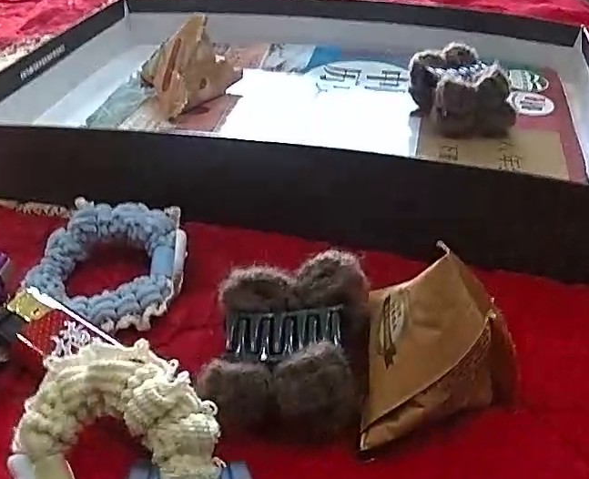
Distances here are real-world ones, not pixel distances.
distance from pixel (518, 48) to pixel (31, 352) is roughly 34.0 cm
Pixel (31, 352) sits 20.3 cm from the camera.
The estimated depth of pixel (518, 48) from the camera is 40.1 cm.
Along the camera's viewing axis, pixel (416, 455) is 18.2 cm out.
